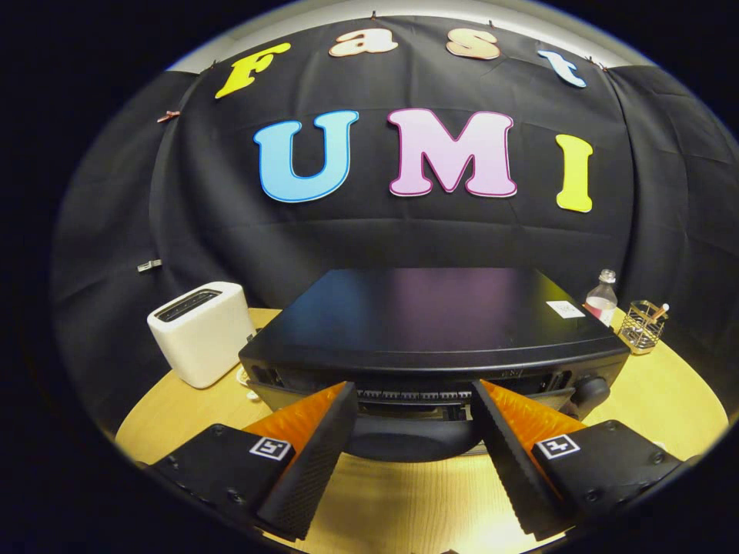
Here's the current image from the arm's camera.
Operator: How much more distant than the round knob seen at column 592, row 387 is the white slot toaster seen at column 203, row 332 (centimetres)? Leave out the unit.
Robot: 23.1
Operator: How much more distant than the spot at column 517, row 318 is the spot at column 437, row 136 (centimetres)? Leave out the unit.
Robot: 38.3
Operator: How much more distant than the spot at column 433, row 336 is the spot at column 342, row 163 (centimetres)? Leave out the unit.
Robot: 44.9
